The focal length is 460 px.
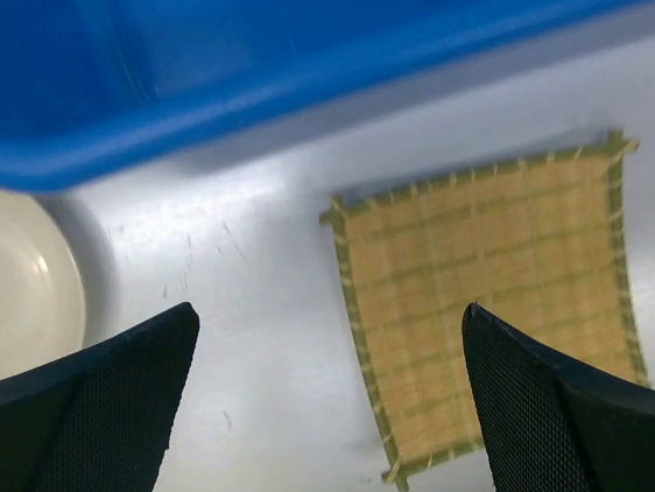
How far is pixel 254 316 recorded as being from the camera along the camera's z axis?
1.101 feet

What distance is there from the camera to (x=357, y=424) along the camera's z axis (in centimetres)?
34.9

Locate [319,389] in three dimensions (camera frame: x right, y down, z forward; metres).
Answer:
(-0.005, 0.109, 0.344)

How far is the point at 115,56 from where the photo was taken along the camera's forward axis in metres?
0.30

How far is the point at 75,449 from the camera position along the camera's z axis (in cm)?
8.4

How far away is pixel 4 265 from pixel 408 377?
30.0cm

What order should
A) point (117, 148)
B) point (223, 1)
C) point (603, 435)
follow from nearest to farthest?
point (603, 435)
point (117, 148)
point (223, 1)

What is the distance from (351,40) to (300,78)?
0.03m

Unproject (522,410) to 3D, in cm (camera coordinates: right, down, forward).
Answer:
(4.2, 3.5, 9.4)

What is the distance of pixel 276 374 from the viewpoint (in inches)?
13.45

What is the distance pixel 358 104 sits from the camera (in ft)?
1.04

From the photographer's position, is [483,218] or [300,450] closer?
[483,218]

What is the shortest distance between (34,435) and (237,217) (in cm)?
25.9

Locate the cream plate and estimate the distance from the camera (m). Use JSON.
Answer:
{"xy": [19, 278], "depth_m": 0.327}

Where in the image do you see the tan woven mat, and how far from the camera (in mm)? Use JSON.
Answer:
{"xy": [497, 289], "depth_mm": 337}

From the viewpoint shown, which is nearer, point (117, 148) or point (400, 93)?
point (117, 148)

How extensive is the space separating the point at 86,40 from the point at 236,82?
0.16m

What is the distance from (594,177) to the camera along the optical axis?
31.6cm

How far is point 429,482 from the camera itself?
0.36 metres
